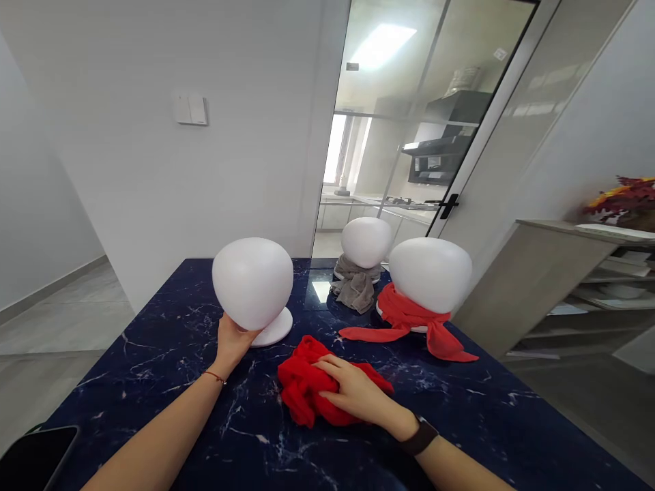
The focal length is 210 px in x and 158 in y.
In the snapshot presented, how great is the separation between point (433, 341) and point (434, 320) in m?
0.06

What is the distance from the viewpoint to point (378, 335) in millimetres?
507

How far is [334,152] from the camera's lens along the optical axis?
3394 millimetres

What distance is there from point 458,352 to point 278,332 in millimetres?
381

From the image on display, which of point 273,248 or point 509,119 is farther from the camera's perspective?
point 509,119

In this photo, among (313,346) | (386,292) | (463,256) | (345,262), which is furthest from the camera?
(345,262)

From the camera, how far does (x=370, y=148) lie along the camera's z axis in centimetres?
295.4

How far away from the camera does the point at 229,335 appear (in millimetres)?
381

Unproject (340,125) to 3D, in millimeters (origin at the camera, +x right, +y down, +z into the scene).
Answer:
(155, -2283, 3112)

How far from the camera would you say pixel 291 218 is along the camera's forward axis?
34.36 inches

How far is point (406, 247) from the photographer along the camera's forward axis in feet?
1.76

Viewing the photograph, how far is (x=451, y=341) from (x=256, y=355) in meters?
0.41

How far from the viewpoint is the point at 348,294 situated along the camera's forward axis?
0.65m

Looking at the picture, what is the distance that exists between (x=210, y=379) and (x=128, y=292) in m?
0.94

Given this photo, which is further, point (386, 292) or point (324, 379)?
point (386, 292)

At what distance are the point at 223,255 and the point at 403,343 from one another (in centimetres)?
48.1

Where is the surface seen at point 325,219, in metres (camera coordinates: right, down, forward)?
(-0.060, -0.530, 3.337)

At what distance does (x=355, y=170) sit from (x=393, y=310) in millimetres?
3126

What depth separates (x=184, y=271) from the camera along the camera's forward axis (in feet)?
2.27

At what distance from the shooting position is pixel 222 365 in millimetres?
341

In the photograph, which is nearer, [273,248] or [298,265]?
[273,248]

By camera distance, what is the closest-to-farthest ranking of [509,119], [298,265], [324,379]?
[324,379] < [298,265] < [509,119]

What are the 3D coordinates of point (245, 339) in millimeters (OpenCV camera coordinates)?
(-156, 238, 379)
